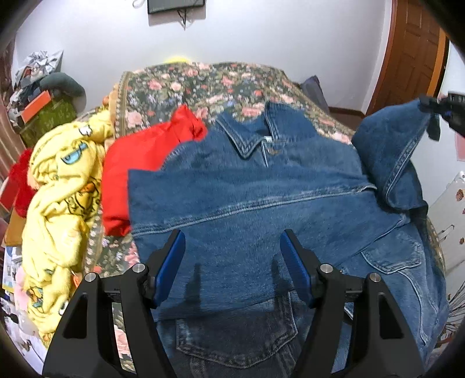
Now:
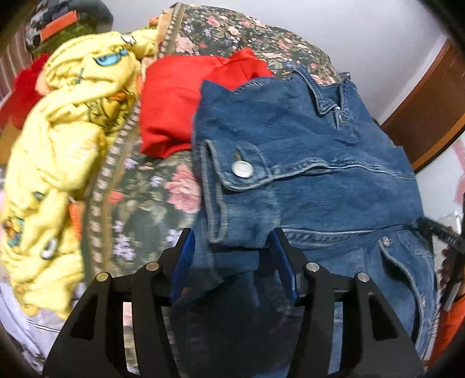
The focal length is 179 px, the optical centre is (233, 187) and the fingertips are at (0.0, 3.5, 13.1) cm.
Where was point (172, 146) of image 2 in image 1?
[127, 226]
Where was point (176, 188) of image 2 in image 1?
[132, 259]
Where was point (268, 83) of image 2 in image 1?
[184, 149]
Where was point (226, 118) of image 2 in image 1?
[147, 198]
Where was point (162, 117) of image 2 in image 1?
[114, 205]
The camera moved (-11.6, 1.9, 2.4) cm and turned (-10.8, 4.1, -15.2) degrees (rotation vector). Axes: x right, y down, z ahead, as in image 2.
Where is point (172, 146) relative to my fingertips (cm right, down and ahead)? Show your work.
Match in image 1: (127, 226)
Lens distortion: too large to triangulate
Depth ≈ 21.0 cm
Right of the camera ≈ -7.6 cm
Down from the camera ≈ -5.1 cm
Offset = (right, down, depth) - fingertips = (-7.6, -5.1, 21.0) - (0.0, 3.5, 13.1) = (-7.6, -8.6, 7.9) cm
Would closing now pinch that exact spot? no
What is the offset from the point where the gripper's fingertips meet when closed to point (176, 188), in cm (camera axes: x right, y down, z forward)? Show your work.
Match in image 1: (132, 259)
Lens distortion: too large to triangulate
Depth ≈ 18.7 cm
Right of the camera ≈ -6.2 cm
Down from the camera ≈ 0.1 cm
Offset = (right, down, depth) - fingertips = (-6.2, 0.1, 18.7) - (0.0, 3.5, 13.1) = (-6.2, -3.4, 5.6) cm
Would closing now pinch that exact spot? no
